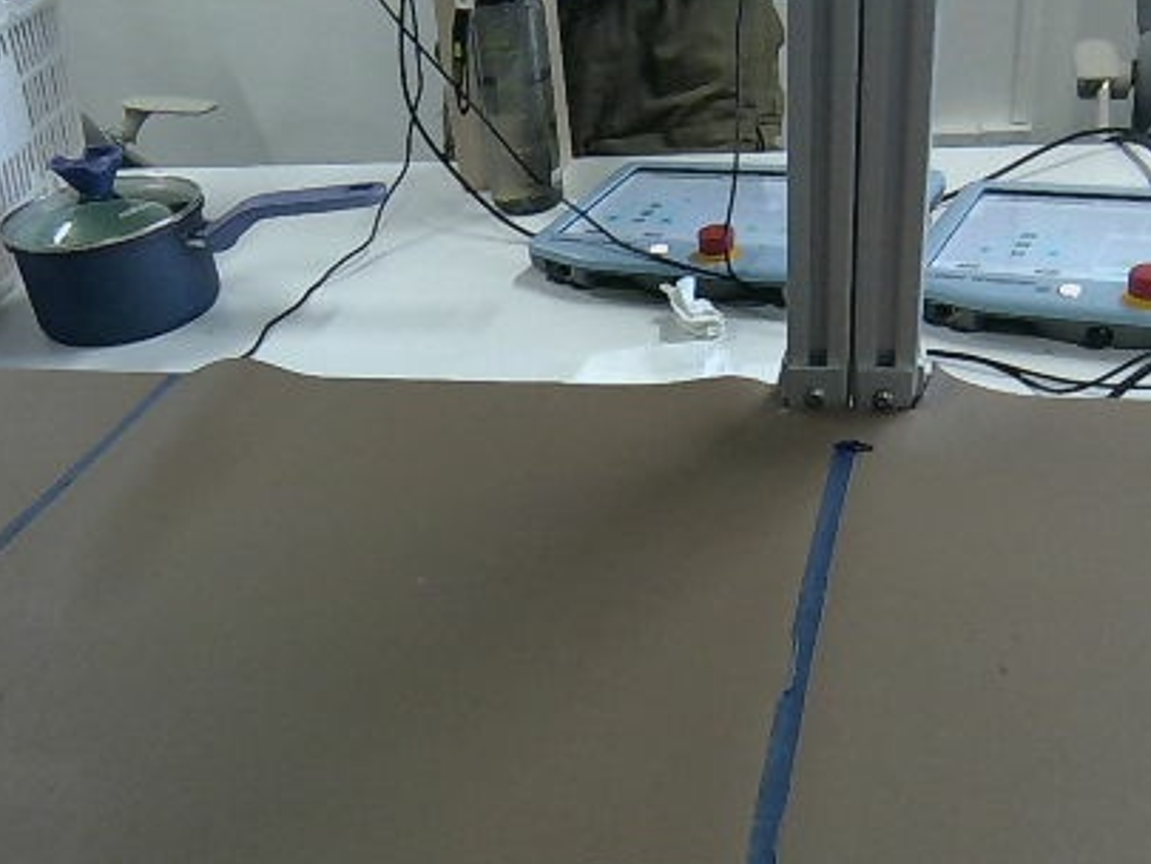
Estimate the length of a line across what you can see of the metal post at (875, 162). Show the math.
Actual size ≈ 5.8 cm
Edges: (790, 161), (926, 164)
Apparent size = √((926 − 790)² + (164 − 161)²) = 136 px
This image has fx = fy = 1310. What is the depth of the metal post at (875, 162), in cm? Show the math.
Depth = focal length × actual size ÷ apparent size = 1310 × 5.8 ÷ 136 = 55.9 cm
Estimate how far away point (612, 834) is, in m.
0.445
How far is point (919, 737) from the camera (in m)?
0.465
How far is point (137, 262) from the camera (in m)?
1.064
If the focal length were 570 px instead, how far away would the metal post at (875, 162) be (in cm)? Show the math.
Depth = focal length × actual size ÷ apparent size = 570 × 5.8 ÷ 136 = 24.3 cm
